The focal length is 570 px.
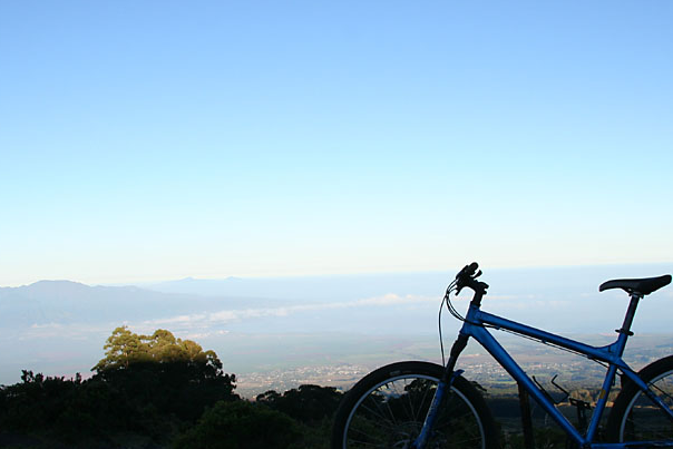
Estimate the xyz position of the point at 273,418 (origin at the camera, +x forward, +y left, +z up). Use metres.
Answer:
(8.87, 0.99, -3.07)

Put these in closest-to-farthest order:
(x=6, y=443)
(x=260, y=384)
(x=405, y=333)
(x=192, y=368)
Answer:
(x=6, y=443), (x=192, y=368), (x=260, y=384), (x=405, y=333)

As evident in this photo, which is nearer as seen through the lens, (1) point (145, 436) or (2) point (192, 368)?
(1) point (145, 436)

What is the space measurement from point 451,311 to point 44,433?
486 inches

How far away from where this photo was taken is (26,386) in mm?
14485

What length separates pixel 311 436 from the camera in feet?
28.6

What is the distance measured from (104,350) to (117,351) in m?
0.70

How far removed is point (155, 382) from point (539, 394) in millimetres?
17907

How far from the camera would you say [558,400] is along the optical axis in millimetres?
4068

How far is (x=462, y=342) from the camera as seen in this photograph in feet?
13.1

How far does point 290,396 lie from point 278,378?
24555mm

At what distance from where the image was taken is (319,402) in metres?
14.0

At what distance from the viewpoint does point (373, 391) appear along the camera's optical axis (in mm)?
3839

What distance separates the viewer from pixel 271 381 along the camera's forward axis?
3419 centimetres

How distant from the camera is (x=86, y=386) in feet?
48.1

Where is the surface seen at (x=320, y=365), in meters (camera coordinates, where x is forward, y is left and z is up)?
(43.93, 1.26, -11.09)

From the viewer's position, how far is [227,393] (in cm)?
1933

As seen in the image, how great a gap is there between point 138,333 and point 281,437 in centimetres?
1812

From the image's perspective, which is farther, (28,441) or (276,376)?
(276,376)

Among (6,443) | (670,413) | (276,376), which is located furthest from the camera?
(276,376)

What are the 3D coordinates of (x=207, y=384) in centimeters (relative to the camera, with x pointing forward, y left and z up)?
(2051, 468, -588)

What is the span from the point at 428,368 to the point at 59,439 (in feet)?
38.8
